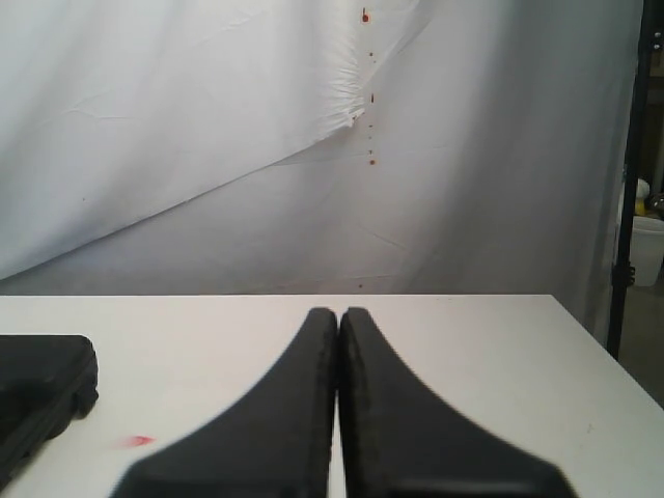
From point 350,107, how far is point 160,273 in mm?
490

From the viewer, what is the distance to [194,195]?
963mm

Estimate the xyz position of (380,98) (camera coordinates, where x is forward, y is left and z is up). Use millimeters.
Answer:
(936, -89, 239)

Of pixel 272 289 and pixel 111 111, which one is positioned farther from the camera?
pixel 272 289

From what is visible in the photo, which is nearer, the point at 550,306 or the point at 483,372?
the point at 483,372

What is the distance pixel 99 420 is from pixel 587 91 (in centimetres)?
93.8

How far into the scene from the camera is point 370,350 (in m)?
0.094

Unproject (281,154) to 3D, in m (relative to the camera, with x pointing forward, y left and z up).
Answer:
(0.947, 0.092, 0.138)

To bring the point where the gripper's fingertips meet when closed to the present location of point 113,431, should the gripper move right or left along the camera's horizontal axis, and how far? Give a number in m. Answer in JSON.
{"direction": "left", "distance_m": 0.192}

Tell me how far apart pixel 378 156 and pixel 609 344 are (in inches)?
24.74

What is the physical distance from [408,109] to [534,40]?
250 mm

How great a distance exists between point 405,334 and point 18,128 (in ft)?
2.490

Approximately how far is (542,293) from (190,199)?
734 millimetres

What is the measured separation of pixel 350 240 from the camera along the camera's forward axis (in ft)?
3.310

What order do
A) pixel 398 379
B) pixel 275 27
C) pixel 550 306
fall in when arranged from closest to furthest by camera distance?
pixel 398 379, pixel 550 306, pixel 275 27

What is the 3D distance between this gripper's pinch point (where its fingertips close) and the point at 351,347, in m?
0.027

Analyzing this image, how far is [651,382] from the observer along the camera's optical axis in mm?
1137

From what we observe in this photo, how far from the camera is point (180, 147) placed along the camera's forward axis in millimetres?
933

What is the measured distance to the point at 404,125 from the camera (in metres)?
0.952

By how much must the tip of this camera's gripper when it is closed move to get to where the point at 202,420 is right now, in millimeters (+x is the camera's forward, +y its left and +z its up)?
(346, 118, -140)

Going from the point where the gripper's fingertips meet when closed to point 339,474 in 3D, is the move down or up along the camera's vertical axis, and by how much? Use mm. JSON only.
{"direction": "down", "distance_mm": 159}

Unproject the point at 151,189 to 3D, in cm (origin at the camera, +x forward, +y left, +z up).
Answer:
(95.4, 33.3, 7.3)

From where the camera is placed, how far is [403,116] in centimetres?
94.8

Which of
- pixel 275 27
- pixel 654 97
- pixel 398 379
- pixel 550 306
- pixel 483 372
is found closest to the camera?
pixel 398 379

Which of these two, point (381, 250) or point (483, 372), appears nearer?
point (483, 372)

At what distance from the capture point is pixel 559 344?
60.0 centimetres

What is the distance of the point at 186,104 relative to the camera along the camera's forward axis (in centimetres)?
91.0
